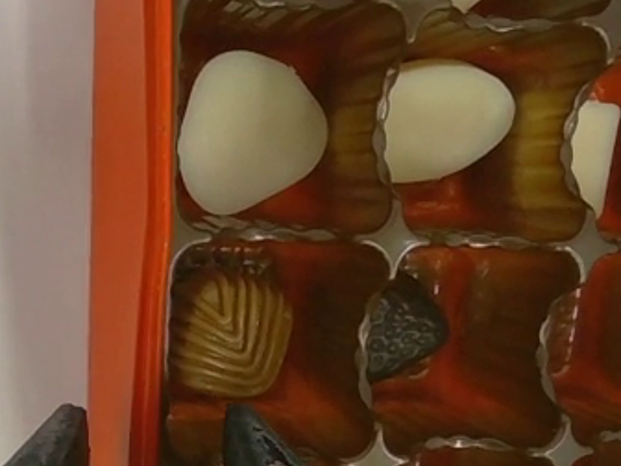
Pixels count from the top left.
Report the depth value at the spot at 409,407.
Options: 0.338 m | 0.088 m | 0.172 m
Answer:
0.172 m
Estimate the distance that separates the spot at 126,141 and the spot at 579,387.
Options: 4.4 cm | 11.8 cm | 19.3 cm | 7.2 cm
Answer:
11.8 cm
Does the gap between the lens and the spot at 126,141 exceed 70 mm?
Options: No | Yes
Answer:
Yes
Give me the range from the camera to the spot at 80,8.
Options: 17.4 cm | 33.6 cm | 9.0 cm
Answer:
17.4 cm
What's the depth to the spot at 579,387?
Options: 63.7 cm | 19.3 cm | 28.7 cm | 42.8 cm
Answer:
19.3 cm
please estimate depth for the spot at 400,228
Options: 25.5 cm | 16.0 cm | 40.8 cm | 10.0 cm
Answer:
16.0 cm
